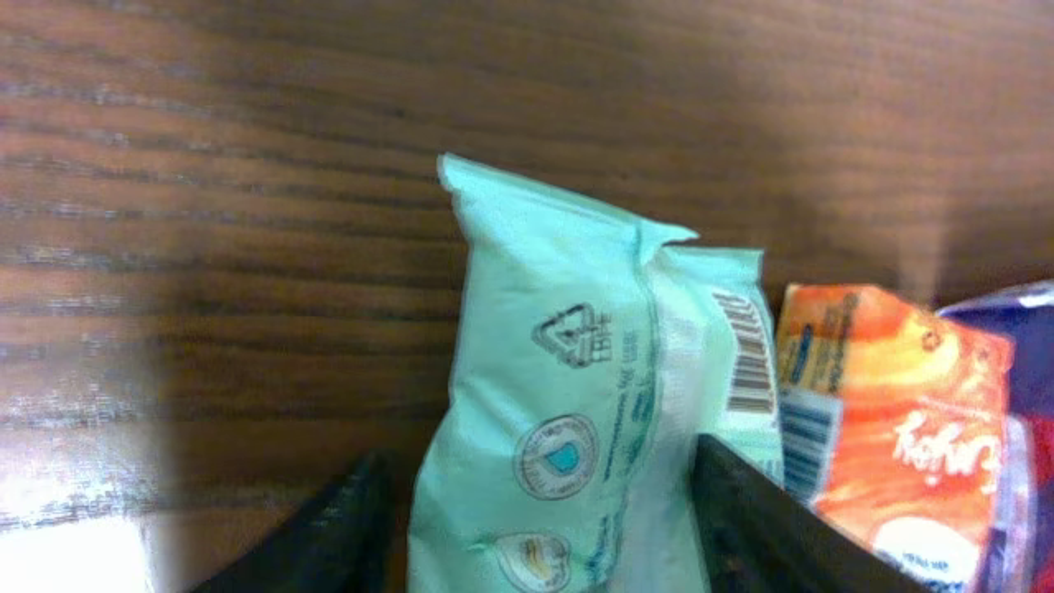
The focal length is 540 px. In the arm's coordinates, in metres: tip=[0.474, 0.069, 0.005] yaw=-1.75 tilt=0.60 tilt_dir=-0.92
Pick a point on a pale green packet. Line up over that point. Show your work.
Pale green packet: at (554, 468)
Going straight down, the gripper lands at: (521, 490)
Error right in the picture ≈ -0.003 m
Error up in the picture ≈ 0.010 m
Picture right, in the arm's axes = (cos(yaw), sin(yaw)) = (cos(-1.75), sin(-1.75)) = (-0.178, -0.984)
Picture up, in the arm's axes = (-sin(yaw), cos(yaw)) = (0.984, -0.178)
Move = error right · picture right + error up · picture up = -0.003 · (-0.178, -0.984) + 0.010 · (0.984, -0.178) = (0.010, 0.001) m
New position = tip + move = (0.474, 0.069) + (0.010, 0.001) = (0.484, 0.070) m
Length of the move = √(0.010² + 0.001²) = 0.010 m
Lined up before the move (within 0.02 m)? 0.010 < 0.02, so yes
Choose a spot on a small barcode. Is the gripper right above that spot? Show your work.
Small barcode: at (751, 397)
Going straight down, the gripper lands at: (521, 490)
Error right in the picture ≈ 0.040 m
Error up in the picture ≈ 0.015 m
Picture right, in the arm's axes = (cos(yaw), sin(yaw)) = (cos(-1.75), sin(-1.75)) = (-0.178, -0.984)
Picture up, in the arm's axes = (-sin(yaw), cos(yaw)) = (0.984, -0.178)
Move = error right · picture right + error up · picture up = 0.040 · (-0.178, -0.984) + 0.015 · (0.984, -0.178) = (0.008, -0.042) m
New position = tip + move = (0.474, 0.069) + (0.008, -0.042) = (0.482, 0.027) m
Length of the move = √(0.008² + (-0.042)²) = 0.043 m
Lined up (within 0.02 m)? 0.043 ≥ 0.02, so no
